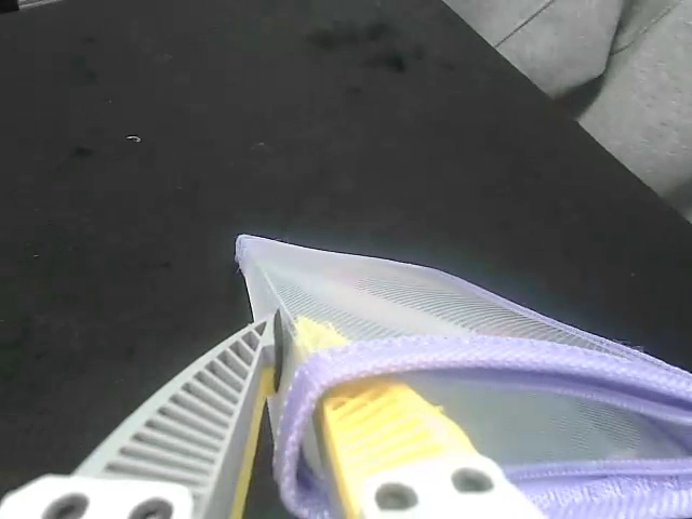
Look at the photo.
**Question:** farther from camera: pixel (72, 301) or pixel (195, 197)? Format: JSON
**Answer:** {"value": "pixel (195, 197)"}

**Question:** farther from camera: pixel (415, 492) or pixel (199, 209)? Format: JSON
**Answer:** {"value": "pixel (199, 209)"}

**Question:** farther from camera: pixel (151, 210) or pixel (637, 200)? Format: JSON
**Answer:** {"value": "pixel (637, 200)"}

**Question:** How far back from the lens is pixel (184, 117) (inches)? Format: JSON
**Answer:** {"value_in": 14.5}

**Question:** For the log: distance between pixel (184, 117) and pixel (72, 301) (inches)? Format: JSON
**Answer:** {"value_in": 6.3}

